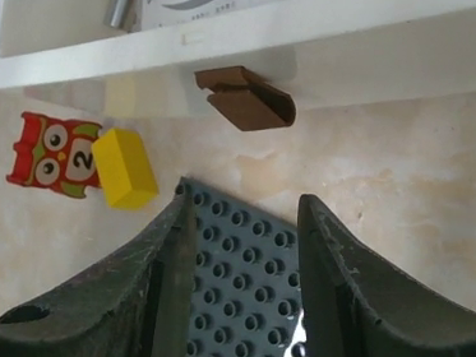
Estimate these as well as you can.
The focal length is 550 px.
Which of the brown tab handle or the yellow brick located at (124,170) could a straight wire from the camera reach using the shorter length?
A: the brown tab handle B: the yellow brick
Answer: A: the brown tab handle
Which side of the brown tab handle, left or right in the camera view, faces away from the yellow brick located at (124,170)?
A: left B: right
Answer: B: right
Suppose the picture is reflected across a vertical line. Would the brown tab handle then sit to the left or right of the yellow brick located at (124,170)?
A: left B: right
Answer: A: left
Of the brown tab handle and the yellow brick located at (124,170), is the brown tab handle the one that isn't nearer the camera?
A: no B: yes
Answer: A: no
